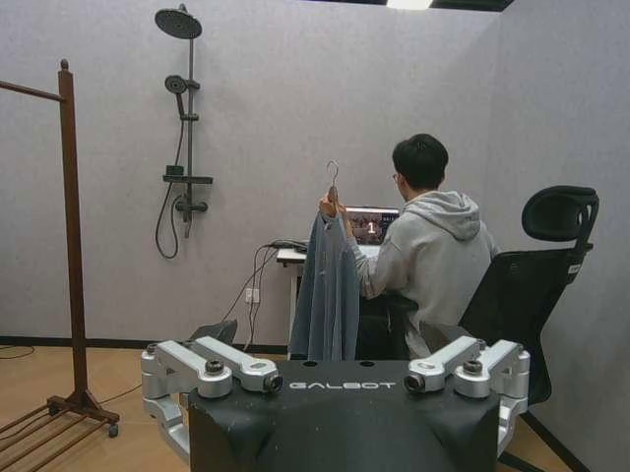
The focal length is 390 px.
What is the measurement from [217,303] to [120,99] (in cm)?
137.4

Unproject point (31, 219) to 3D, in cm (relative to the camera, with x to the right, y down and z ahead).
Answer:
(-173.9, -12.1, 237.8)

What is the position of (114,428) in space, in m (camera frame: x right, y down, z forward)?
(-0.843, 0.815, 1.645)

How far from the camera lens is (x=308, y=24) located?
2.27 metres

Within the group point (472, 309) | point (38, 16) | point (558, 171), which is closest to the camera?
point (472, 309)

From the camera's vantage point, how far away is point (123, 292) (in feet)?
8.06

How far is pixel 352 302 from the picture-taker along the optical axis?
1188mm

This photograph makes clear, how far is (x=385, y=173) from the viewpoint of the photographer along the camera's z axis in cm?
240.7

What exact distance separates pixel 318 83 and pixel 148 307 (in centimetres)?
176.8

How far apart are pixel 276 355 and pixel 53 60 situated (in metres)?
2.22

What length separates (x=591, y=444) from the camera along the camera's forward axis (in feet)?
4.95

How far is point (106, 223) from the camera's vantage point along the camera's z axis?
2.39m

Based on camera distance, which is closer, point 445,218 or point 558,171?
point 445,218

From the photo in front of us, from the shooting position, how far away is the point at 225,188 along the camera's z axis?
2.39m

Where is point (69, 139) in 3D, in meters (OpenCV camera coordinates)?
(-0.957, -0.397, 1.518)

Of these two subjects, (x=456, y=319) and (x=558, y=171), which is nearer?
(x=456, y=319)

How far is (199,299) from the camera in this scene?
8.135 feet

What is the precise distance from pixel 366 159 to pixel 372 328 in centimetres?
114.1

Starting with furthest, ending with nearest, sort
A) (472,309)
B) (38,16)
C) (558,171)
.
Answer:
(38,16), (558,171), (472,309)

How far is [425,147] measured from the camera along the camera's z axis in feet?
4.54

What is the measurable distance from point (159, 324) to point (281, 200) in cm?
112.5

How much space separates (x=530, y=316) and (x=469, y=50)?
5.684ft

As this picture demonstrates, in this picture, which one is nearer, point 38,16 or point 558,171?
point 558,171
